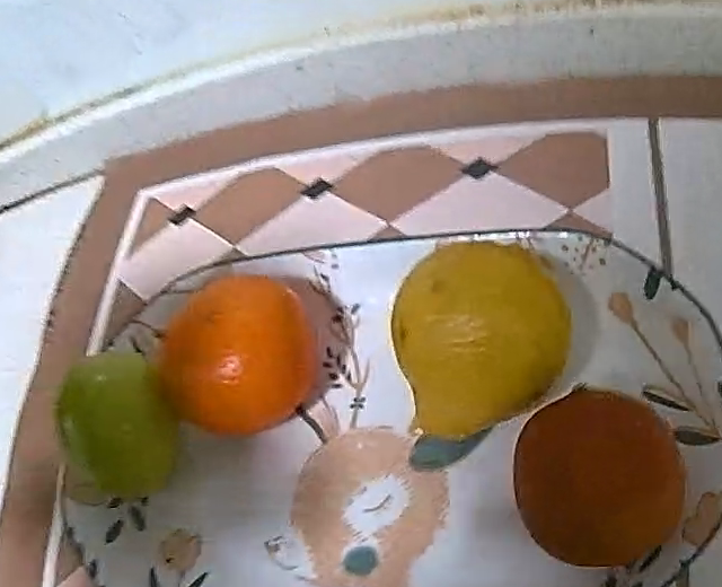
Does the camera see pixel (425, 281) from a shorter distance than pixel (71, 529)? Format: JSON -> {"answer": true}
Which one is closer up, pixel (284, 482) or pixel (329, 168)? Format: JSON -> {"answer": "pixel (284, 482)"}
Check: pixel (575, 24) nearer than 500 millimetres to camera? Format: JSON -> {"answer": true}
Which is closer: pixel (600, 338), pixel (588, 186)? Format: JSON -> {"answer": "pixel (600, 338)"}
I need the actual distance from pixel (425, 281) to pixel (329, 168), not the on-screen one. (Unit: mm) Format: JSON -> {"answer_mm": 160}
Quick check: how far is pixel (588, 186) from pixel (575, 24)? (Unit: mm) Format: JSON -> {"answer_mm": 89}
